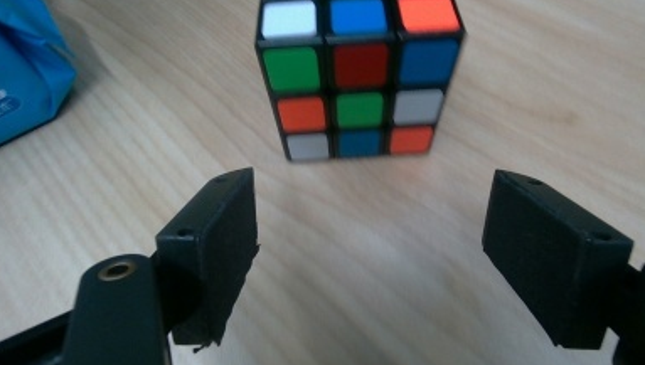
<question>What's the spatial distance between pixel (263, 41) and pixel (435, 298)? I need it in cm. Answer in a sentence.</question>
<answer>A straight line from pixel (263, 41) to pixel (435, 298) would be 9.1 cm long.</answer>
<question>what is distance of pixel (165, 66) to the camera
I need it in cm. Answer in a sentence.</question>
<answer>From the lens, pixel (165, 66) is about 17.6 cm away.</answer>
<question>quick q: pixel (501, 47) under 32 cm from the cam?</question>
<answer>yes</answer>
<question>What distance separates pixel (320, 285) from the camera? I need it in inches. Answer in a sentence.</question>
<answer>The distance between the lens and pixel (320, 285) is 4.6 in.</answer>
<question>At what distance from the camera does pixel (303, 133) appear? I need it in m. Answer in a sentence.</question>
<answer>Pixel (303, 133) is at a depth of 0.127 m.</answer>
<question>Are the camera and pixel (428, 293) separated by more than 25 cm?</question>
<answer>no</answer>
